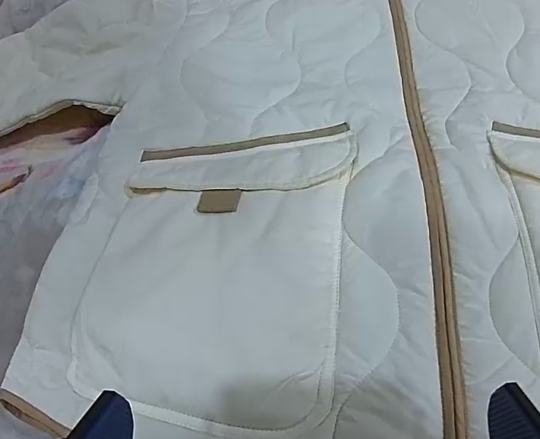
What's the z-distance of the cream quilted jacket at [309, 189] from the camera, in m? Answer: 0.289m
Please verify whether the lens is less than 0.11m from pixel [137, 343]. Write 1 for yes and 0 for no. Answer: 0
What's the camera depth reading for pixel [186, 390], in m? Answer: 0.223m
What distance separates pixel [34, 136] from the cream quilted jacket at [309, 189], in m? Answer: 0.311m
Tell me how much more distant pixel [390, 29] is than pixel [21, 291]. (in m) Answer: 0.078m
